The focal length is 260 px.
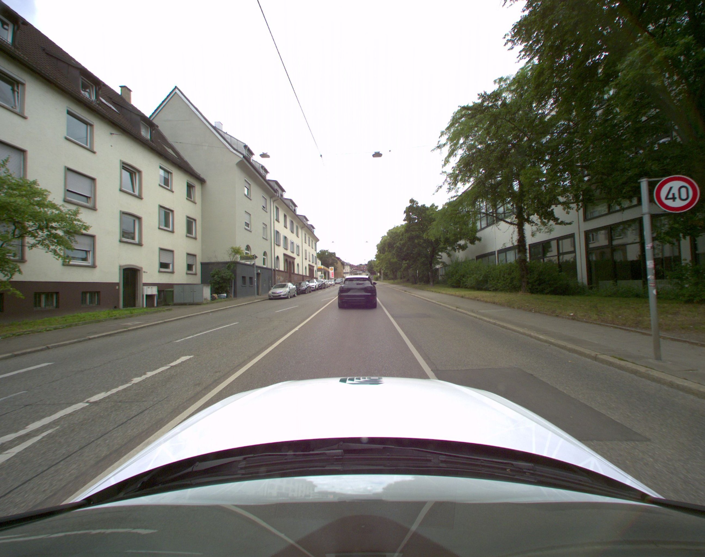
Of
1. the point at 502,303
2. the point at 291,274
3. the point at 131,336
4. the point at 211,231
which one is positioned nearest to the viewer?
the point at 131,336

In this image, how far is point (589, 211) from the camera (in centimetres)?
1457

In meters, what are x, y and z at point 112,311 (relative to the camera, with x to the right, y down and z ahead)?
(-12.38, 1.72, 13.32)

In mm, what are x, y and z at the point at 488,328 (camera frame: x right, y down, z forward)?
(3841, 1506, 7739)

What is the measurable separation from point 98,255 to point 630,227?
91.3ft

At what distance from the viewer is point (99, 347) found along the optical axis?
687 cm

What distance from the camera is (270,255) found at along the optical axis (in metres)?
30.8

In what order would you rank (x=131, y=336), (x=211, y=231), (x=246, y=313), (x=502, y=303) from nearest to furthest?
(x=131, y=336), (x=502, y=303), (x=246, y=313), (x=211, y=231)

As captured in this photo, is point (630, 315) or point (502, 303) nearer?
point (630, 315)

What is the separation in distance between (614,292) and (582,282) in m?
2.94

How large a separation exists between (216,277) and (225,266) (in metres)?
1.60

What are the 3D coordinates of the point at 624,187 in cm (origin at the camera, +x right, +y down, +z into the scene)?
(676, -223, 668)

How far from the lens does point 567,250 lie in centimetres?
1938

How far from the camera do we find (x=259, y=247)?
1087 inches

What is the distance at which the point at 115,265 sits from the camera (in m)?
14.5

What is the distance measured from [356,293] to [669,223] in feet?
33.6

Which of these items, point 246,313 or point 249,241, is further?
point 249,241

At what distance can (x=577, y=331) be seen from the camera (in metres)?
6.36

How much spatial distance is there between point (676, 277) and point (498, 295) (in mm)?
6672

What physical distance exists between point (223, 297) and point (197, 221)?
6.99 meters

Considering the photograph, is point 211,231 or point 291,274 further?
point 291,274

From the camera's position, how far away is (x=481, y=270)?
2121cm

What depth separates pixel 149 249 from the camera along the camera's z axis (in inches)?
669
